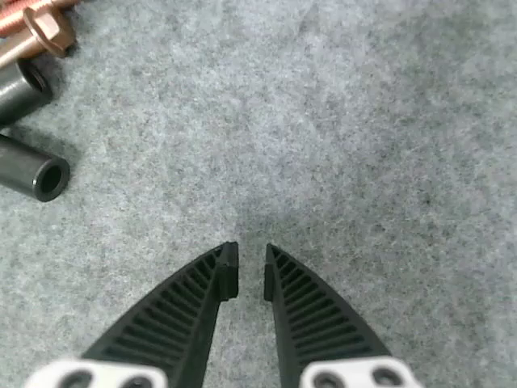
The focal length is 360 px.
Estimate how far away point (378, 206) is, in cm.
13.7
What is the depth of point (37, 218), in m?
0.145
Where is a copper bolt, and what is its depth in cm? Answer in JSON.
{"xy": [11, 22], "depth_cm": 14.6}
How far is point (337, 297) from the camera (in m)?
0.100
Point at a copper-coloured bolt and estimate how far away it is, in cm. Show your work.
Position in the image: (49, 32)
Edges: (7, 39), (71, 28)
Span in the image = √((71 - 7)² + (39 - 28)²) = 65 px
Physical span ≈ 2.6 cm
Depth = focal length · physical span / span in the image = 360 · 2.6 / 65 = 14.4 cm
